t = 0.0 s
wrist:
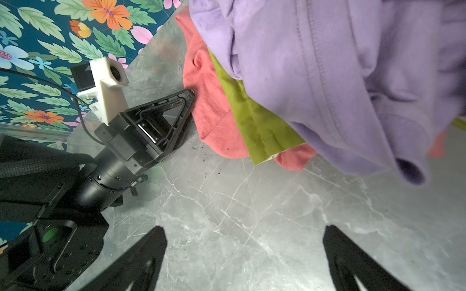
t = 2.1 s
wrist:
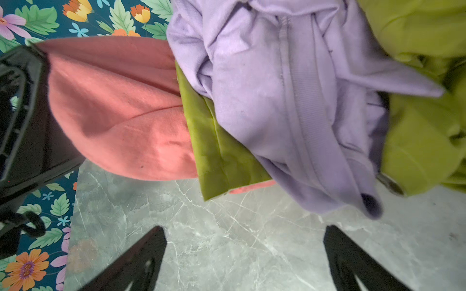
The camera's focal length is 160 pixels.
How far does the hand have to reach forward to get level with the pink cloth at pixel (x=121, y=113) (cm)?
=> 6.7 cm
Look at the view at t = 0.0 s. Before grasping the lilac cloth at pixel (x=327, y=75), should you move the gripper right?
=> yes
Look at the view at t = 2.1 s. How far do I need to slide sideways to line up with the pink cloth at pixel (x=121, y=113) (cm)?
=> left by 9.8 cm
